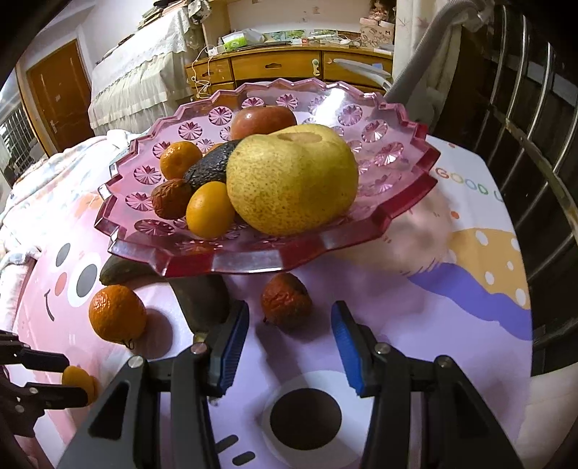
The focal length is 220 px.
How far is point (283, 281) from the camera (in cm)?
12.1
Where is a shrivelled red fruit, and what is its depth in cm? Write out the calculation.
Position in the image: (285, 300)
Endpoints: (263, 290), (310, 313)
Span in pixels = sqrt((310 - 263)**2 + (313 - 290)**2) = 52 px
True span ~ 2.9 cm
Depth = focal length * true span / span in pixels = 220 * 2.9 / 52 = 12.3 cm
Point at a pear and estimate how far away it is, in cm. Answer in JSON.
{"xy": [292, 178], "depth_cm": 8.5}
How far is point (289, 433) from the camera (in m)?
0.092
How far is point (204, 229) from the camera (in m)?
0.122
